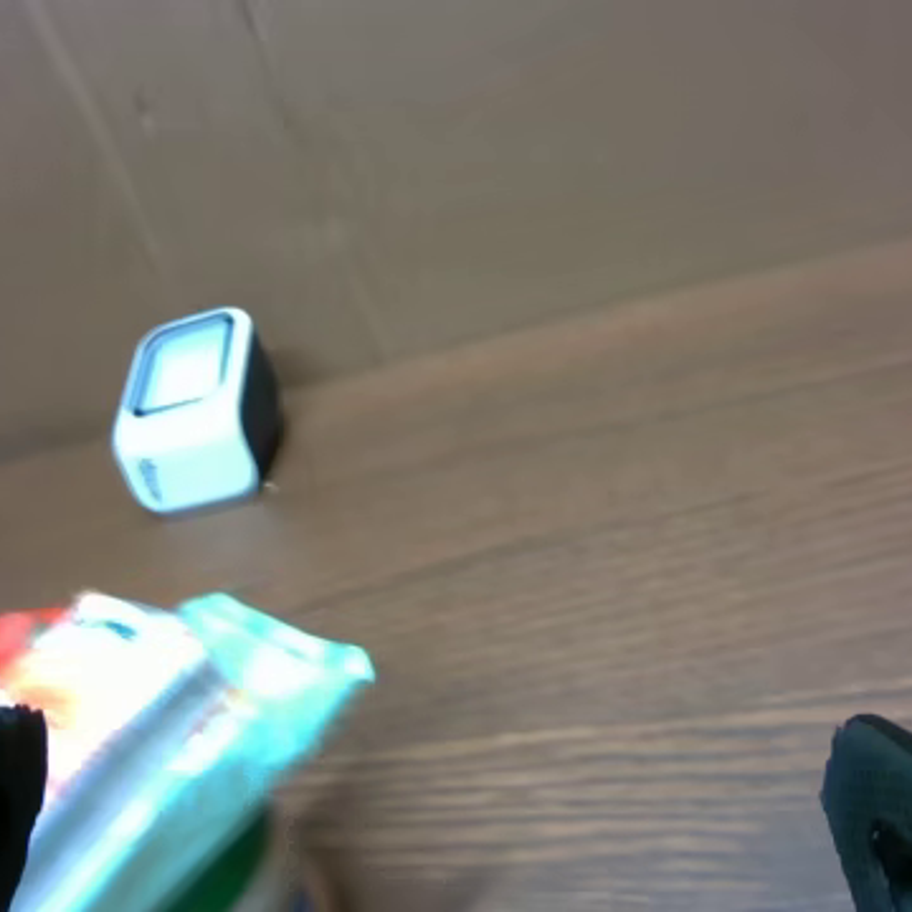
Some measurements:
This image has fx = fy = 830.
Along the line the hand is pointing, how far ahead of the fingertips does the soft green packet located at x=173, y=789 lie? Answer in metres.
0.071 metres

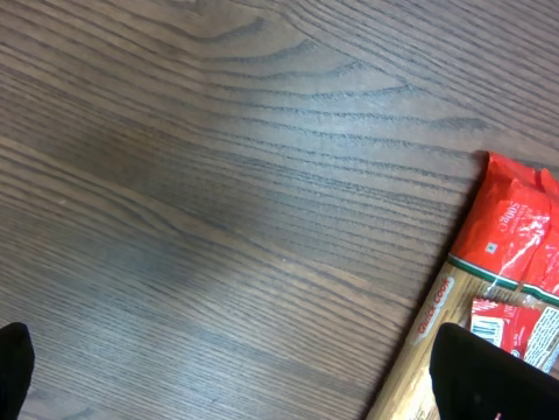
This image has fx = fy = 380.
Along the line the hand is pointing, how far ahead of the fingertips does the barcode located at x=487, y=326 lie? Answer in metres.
0.092 metres

